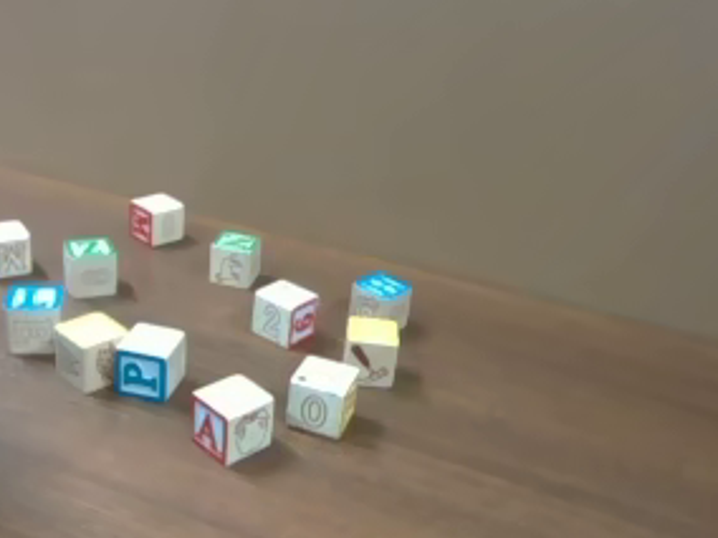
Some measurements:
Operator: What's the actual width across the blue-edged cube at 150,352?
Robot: Something like 4 centimeters.
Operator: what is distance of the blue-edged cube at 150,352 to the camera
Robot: 43 centimeters or so.
